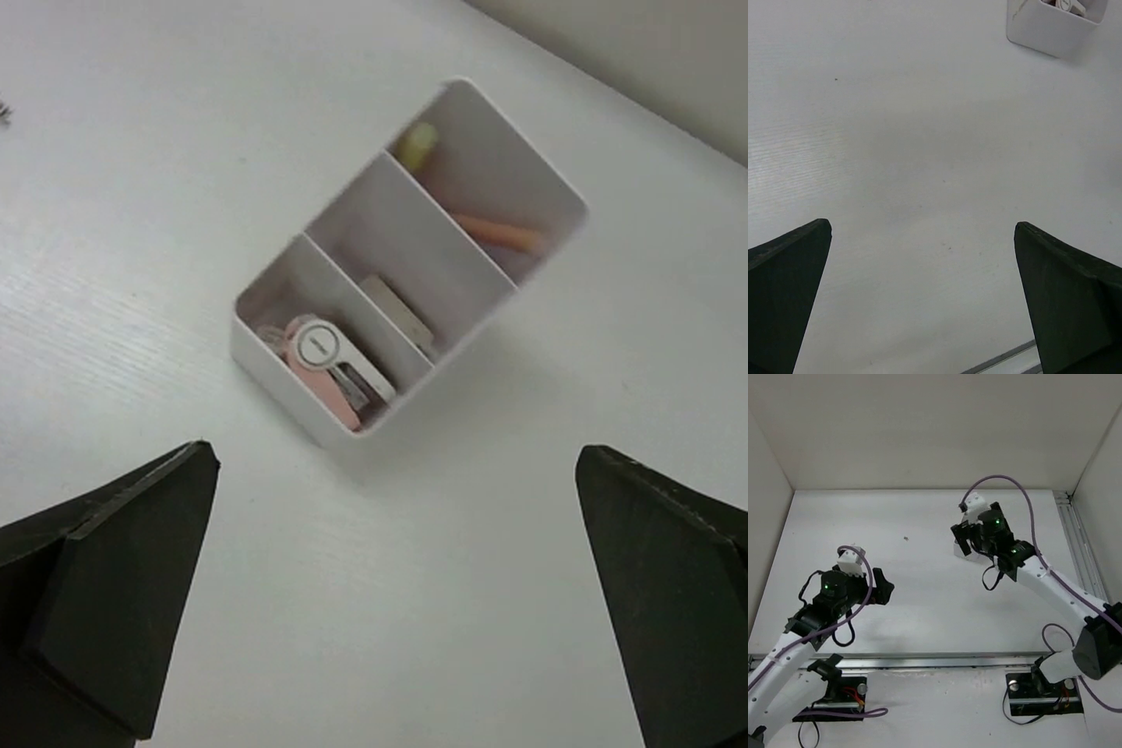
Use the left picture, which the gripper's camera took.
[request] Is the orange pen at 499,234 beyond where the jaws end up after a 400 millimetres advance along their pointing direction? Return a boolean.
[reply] False
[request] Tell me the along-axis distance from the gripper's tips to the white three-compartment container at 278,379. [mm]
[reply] Roughly 125 millimetres ahead of the tips.
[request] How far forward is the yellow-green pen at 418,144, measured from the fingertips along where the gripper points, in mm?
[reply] The yellow-green pen at 418,144: 191 millimetres.
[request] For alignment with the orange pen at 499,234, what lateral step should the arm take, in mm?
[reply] Roughly 55 millimetres to the right for the orange pen at 499,234.
